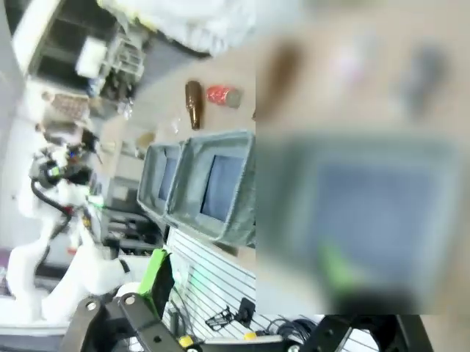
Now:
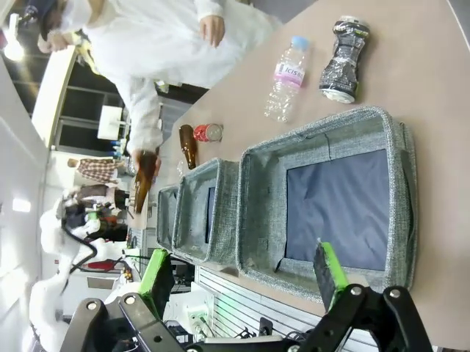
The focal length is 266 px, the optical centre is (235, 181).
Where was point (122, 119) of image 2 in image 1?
[105, 59]
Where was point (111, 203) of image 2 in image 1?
[80, 144]
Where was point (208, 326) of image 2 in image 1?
[179, 295]
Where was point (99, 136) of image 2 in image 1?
[78, 73]
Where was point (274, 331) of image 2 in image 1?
[255, 313]
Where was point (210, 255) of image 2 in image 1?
[224, 235]
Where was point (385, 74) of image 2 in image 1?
[448, 103]
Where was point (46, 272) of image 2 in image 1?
[2, 207]
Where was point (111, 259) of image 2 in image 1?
[72, 204]
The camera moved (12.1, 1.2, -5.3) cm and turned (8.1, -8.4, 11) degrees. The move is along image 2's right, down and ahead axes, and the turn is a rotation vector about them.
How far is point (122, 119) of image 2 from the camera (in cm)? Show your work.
Same point in image 1: (105, 59)
Lens distortion: too large to triangulate
Depth by eye ≈ 475.2 cm
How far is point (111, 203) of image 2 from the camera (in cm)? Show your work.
Same point in image 1: (80, 144)
Lens distortion: too large to triangulate
Depth by eye ≈ 454.9 cm
